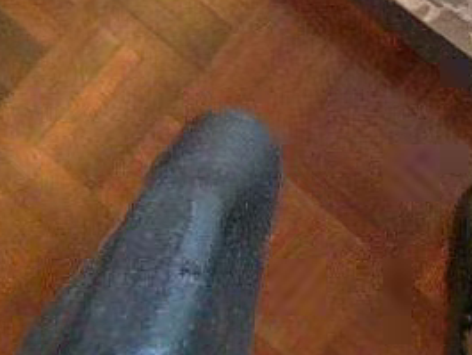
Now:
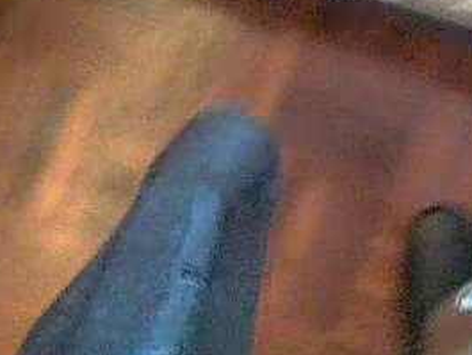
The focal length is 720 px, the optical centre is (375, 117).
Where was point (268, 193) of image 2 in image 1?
on the gripper
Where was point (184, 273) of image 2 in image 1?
on the gripper
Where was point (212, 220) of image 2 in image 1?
on the gripper
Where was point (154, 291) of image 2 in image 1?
on the gripper
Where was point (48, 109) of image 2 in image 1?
out of view
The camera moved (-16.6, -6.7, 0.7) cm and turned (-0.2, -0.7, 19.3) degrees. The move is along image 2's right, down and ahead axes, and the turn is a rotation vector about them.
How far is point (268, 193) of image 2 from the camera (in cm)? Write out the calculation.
In image 1: it moves with the camera, so can't triangulate
Estimated depth ≈ 9.4 cm
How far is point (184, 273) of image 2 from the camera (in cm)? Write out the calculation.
In image 1: it moves with the camera, so can't triangulate
Estimated depth ≈ 6.5 cm
